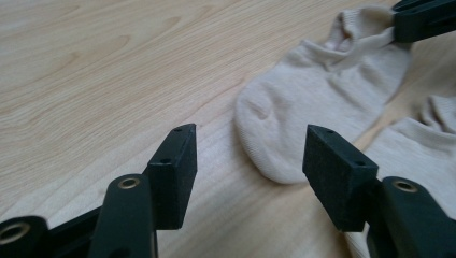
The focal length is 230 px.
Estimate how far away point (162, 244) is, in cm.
11.8
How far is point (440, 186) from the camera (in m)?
0.141
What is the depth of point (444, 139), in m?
0.151
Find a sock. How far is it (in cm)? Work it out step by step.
Position in the image: (329, 85)
Edge pixels: (293, 49), (360, 135)
Apparent size = √((360 - 293)² + (135 - 49)²) = 109 px
True size ≈ 8.6 cm
Depth = focal length × true size / apparent size = 230 × 8.6 / 109 = 18.1 cm
